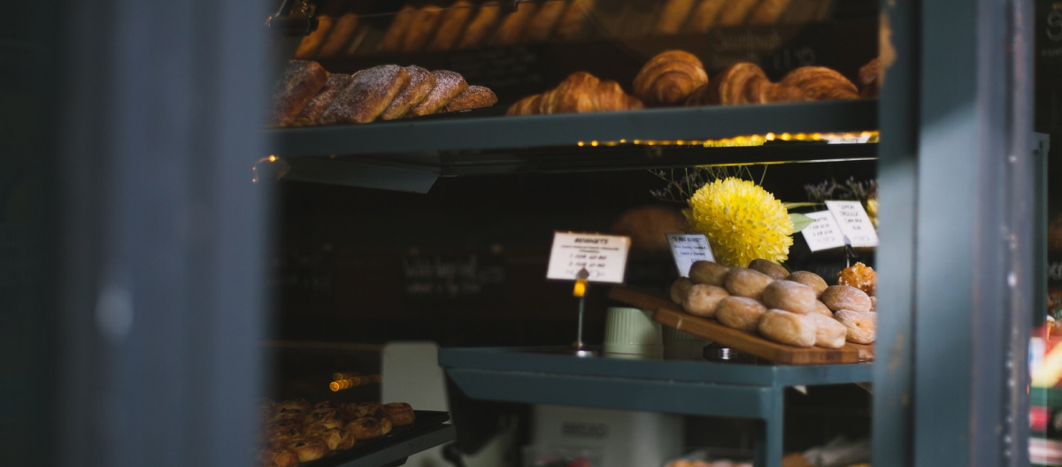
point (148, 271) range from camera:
1.32 m
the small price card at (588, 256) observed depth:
2.17 m
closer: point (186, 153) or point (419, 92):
Point (186, 153)
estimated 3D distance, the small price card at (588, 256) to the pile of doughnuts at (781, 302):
0.30 m
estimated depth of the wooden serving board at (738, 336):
2.05 m
